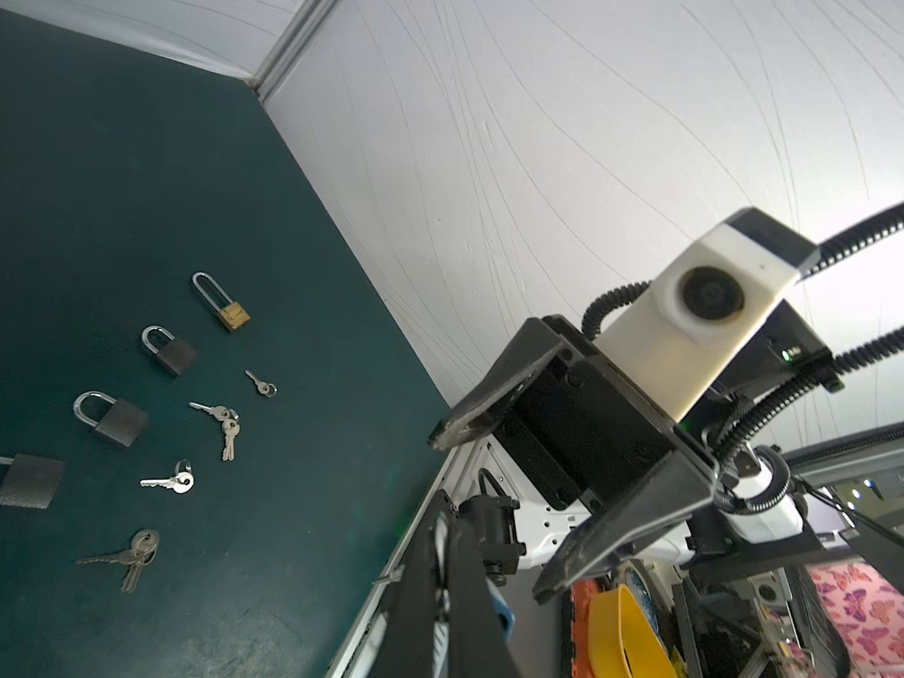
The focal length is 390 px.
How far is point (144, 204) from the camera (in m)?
0.44
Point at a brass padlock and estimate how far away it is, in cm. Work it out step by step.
Position in the image: (233, 316)
Opposite edges: (197, 271), (241, 326)
Size in pixels = sqrt((241 - 197)**2 + (326 - 271)**2) = 70 px
True size ~ 7.9 cm
Depth = focal length * true size / size in pixels = 390 * 7.9 / 70 = 44.0 cm
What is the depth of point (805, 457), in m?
0.60
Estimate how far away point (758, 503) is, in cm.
32.8
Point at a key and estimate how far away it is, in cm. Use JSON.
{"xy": [267, 388], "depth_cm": 45.5}
